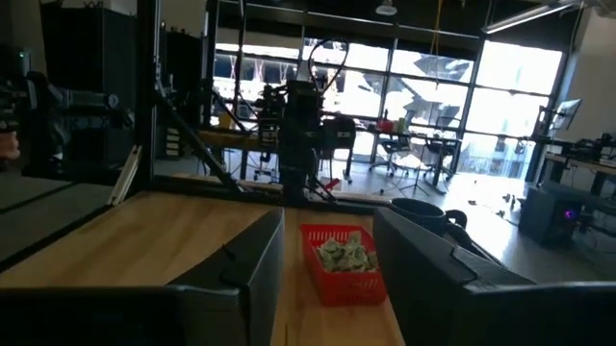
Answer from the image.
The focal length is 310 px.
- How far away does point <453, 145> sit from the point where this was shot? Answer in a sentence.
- The depth is 13.6 feet.
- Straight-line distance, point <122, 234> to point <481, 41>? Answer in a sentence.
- That's roughly 15.4 feet.
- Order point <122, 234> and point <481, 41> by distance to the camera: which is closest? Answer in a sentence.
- It looks like point <122, 234> is nearer.
